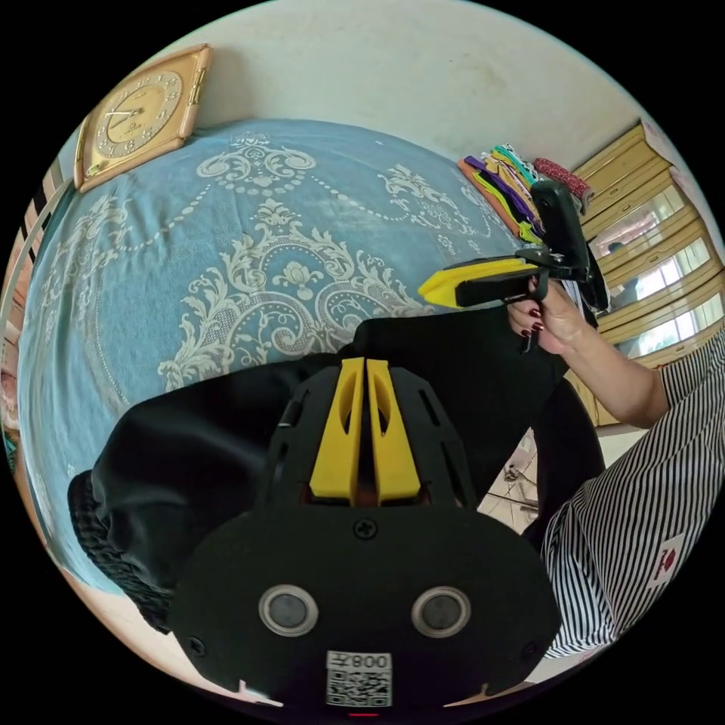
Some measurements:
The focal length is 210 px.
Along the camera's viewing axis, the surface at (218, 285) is 9.0 inches out.
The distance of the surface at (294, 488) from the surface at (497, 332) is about 17.6 inches.
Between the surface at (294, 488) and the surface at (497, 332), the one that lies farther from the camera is the surface at (497, 332).
